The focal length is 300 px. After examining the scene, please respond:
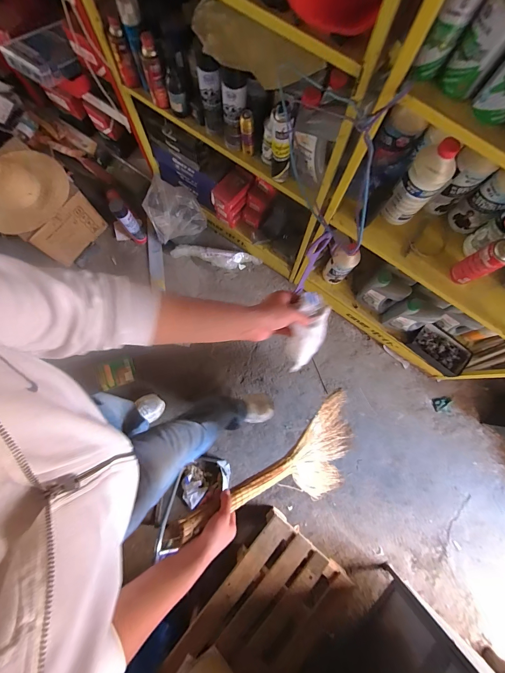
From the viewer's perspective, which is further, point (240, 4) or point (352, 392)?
point (352, 392)

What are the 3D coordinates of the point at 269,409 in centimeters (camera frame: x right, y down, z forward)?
(7.0, 29.6, 122.3)

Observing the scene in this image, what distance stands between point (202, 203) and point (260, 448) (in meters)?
1.108

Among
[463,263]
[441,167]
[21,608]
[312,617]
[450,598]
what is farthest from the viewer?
[450,598]

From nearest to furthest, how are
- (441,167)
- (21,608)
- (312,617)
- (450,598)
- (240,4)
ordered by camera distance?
1. (21,608)
2. (240,4)
3. (441,167)
4. (312,617)
5. (450,598)

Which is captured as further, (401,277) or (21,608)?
(401,277)

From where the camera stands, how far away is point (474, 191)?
0.759 meters

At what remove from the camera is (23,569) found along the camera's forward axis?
0.584 ft

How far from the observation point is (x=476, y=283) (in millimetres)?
854

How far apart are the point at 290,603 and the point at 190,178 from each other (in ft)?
5.358

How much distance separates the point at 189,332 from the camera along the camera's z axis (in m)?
0.420

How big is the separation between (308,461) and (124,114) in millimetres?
1380

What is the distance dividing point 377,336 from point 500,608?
1.061 metres

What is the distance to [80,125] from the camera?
1.477 m

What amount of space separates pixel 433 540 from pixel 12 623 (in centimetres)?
146.4

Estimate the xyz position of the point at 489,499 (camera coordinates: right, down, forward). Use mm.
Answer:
(943, 649, 1210)

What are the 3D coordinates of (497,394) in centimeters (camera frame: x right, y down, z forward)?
(99.9, 23.6, 124.0)

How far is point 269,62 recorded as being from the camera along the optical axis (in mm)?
690

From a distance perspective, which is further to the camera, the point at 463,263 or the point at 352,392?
the point at 352,392

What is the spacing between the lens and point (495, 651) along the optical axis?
3.373 ft

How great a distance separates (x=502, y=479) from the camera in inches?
48.04

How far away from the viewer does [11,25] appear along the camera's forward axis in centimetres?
112.8

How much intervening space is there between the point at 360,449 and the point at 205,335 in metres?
1.091
